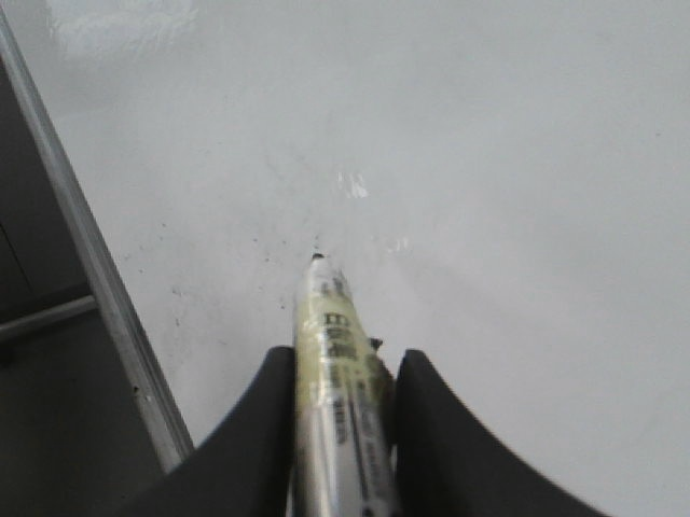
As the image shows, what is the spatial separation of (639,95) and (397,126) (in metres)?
0.096

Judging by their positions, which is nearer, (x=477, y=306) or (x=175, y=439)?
(x=477, y=306)

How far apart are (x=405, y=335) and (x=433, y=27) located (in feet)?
0.456

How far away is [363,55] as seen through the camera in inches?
10.19

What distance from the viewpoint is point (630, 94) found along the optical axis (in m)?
0.189

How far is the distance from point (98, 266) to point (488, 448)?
0.300 m

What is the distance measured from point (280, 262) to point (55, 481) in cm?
108.4

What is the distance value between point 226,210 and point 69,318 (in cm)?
110.8

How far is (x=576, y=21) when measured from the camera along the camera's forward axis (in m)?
0.206

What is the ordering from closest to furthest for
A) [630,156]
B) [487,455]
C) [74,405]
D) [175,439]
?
[487,455] < [630,156] < [175,439] < [74,405]

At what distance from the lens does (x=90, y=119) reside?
0.373 m

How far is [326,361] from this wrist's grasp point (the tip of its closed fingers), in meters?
0.023

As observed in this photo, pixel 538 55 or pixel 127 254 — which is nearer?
pixel 538 55

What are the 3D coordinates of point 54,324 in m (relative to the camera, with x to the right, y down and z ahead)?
(-0.679, 0.179, 1.226)

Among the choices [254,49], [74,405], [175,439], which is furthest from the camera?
[74,405]

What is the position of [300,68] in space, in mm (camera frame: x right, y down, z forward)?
(-26, -95, 280)

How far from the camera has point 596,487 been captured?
0.553 ft

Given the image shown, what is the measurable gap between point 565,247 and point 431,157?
6.8cm

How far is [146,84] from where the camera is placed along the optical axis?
0.350m

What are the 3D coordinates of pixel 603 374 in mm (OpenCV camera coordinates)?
(83, 42, 175)

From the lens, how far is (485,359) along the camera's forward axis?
0.195 meters

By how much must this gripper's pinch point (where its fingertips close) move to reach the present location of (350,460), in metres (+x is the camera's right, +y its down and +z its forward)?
(0.000, 0.000, -0.039)

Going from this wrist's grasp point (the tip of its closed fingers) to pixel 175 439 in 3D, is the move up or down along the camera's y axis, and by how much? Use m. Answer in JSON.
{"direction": "down", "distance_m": 0.062}

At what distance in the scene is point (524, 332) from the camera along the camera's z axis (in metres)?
0.190

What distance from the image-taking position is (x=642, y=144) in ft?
0.602

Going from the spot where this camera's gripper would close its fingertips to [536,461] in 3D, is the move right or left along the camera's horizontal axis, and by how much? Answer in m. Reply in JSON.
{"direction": "right", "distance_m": 0.062}
